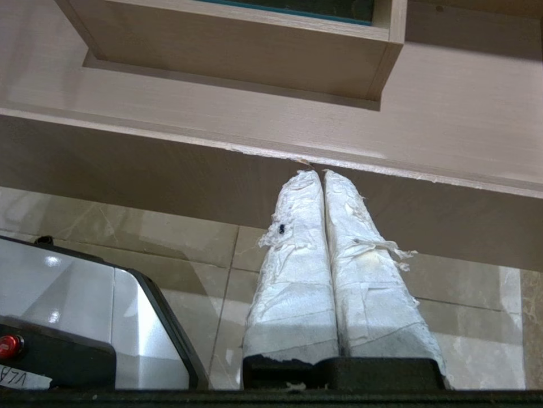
Input: Looking at this photo, what's the depth of the drawer located at 435,175?
[A] 41.2 cm
[B] 16.4 cm
[C] 25.9 cm
[D] 65.3 cm
Output: C
Input: Any idea how far pixel 388,109 is from the drawer located at 435,175?
[A] 12.5 cm
[B] 26.1 cm
[C] 18.0 cm
Output: B
Input: Camera-to-pixel 522,349 range?
[A] 61.4 cm
[B] 101.8 cm
Output: A
Input: Is pixel 118,74 in excess of 93 cm from the lens?
[A] No
[B] Yes
Output: A
Input: Give me the direct distance from pixel 522,349 to pixel 62,185.
[A] 220.4 cm
[B] 129.4 cm
[C] 76.0 cm
[D] 375.3 cm
Output: C
Input: Would you say pixel 251,85 lies more than 100 cm from where the camera is?
[A] Yes
[B] No
Output: B
